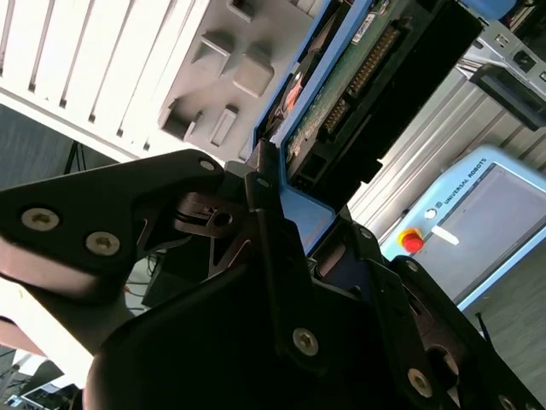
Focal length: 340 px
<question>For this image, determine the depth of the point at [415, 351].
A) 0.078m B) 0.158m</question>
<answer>A)</answer>
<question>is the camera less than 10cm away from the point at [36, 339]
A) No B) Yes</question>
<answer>B)</answer>
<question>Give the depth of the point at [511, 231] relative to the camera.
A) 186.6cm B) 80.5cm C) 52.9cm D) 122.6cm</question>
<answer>C)</answer>
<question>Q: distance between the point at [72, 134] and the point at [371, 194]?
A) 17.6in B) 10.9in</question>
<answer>A)</answer>
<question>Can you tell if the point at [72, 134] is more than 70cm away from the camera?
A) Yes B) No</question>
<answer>B)</answer>
